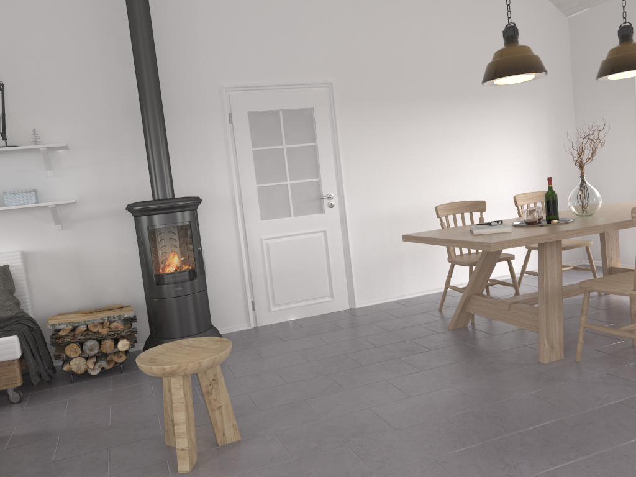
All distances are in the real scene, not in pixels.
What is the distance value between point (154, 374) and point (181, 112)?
272cm

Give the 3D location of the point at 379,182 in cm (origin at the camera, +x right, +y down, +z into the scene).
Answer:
(58, -52, 514)

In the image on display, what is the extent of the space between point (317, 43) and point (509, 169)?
235 cm

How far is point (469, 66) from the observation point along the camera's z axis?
541 centimetres

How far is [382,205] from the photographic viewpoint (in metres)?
5.17

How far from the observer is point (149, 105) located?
3983 mm

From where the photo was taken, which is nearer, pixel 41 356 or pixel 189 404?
pixel 189 404

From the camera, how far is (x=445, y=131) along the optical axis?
5.36m

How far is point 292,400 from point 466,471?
1152 millimetres

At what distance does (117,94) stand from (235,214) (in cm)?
133

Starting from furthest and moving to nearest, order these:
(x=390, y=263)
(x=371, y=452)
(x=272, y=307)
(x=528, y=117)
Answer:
(x=528, y=117) > (x=390, y=263) > (x=272, y=307) > (x=371, y=452)

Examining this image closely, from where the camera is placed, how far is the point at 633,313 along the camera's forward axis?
325 centimetres

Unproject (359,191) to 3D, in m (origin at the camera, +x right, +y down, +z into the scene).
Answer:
(0.39, -0.43, 5.08)

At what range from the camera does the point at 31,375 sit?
355cm

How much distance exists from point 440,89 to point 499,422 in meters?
3.62

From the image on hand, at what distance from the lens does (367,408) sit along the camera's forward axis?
111 inches

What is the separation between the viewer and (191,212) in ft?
13.3

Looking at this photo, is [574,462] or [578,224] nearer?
[574,462]

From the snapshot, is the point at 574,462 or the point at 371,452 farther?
the point at 371,452

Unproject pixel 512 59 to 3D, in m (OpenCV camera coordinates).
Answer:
(1.22, -1.12, 3.45)

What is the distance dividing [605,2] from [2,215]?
570cm

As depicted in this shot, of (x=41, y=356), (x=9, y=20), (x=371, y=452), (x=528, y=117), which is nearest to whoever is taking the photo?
(x=371, y=452)

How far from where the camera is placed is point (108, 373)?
391 centimetres
